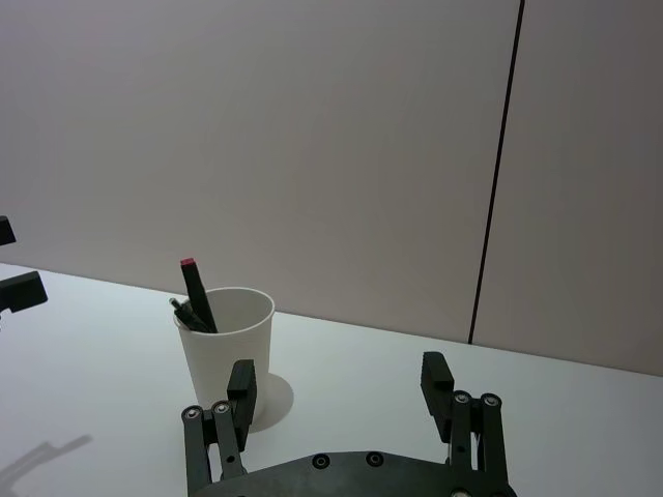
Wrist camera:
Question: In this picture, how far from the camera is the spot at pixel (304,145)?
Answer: 49.7 cm

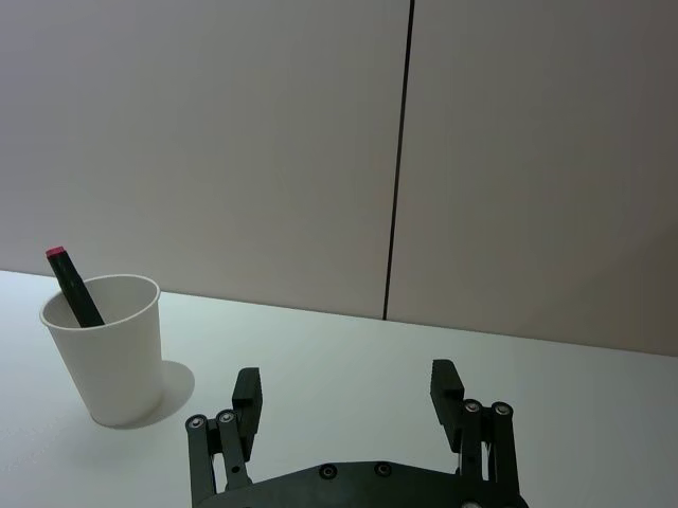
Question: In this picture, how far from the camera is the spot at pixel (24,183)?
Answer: 54.0 cm

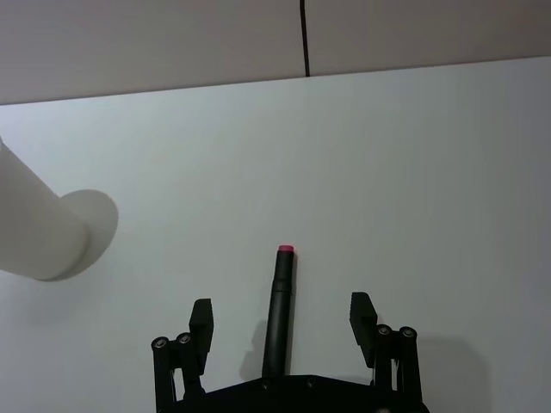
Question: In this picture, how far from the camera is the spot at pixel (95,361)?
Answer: 25.5 cm

